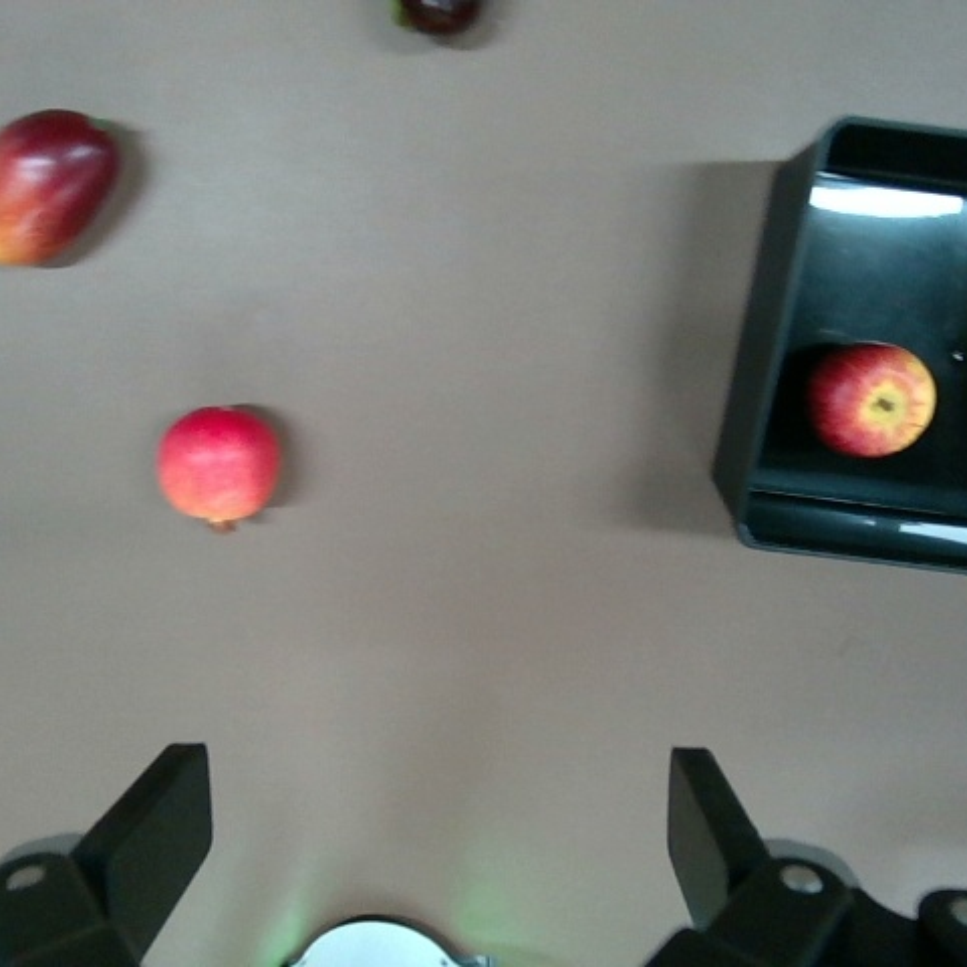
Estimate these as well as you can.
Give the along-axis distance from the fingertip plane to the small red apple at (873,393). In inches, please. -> Approx. 12.7 inches.
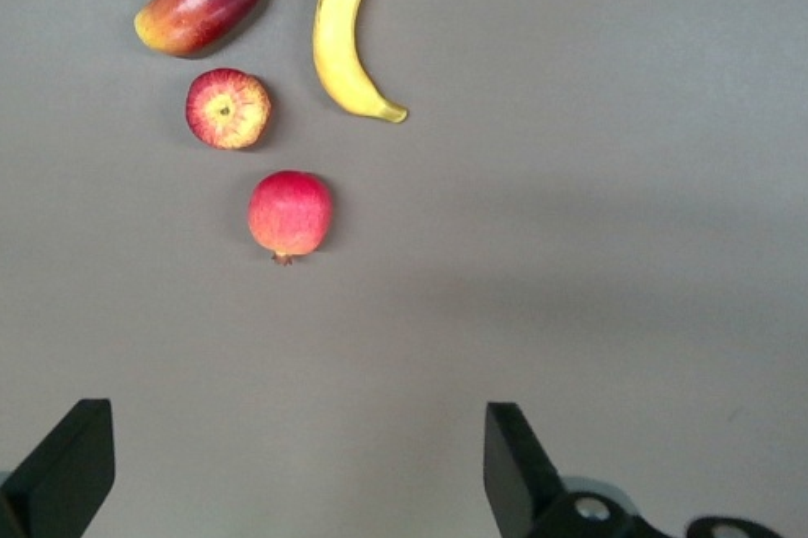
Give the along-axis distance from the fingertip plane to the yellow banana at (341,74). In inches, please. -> Approx. 16.4 inches.
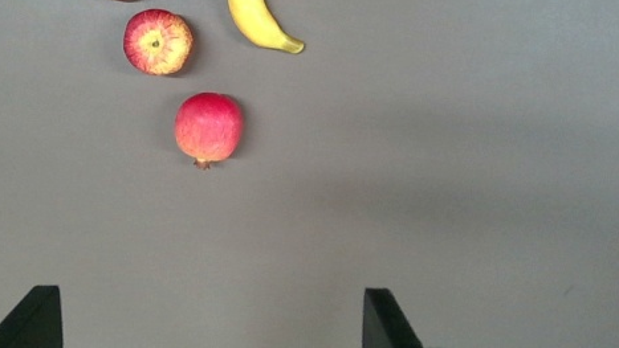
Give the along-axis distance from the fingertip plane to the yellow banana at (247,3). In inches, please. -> Approx. 16.2 inches.
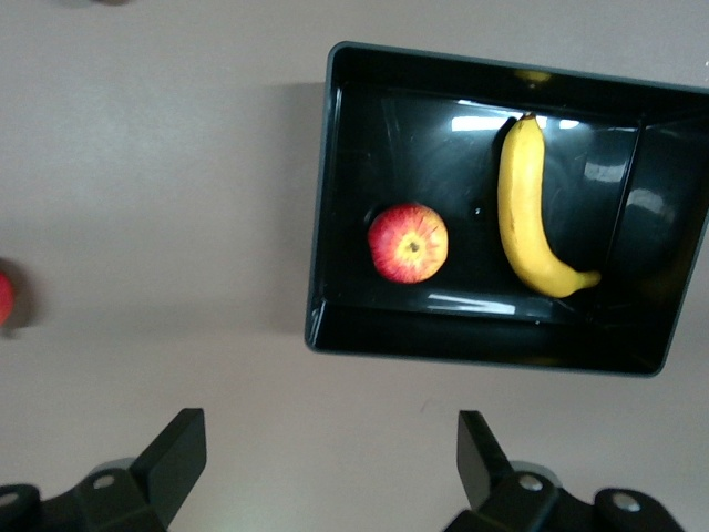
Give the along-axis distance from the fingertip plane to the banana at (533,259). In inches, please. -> Approx. 10.0 inches.
